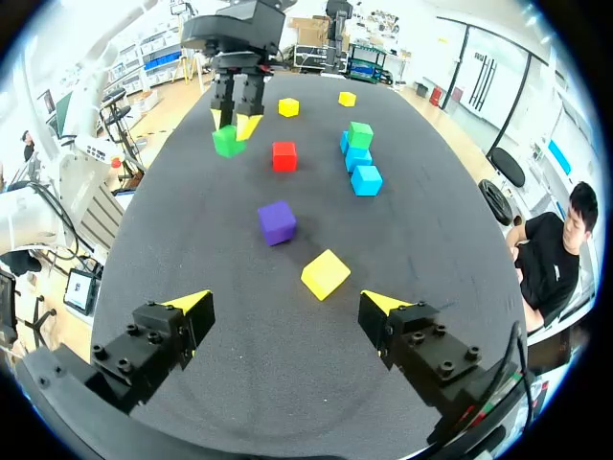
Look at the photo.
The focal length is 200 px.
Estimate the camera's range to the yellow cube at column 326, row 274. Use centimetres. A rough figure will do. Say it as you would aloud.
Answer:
Sixteen centimetres
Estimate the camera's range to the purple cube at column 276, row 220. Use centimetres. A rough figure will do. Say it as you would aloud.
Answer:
Nineteen centimetres
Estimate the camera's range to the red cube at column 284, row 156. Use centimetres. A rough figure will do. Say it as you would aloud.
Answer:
Twenty-five centimetres
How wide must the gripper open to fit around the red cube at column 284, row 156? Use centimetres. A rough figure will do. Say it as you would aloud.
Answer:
Three centimetres
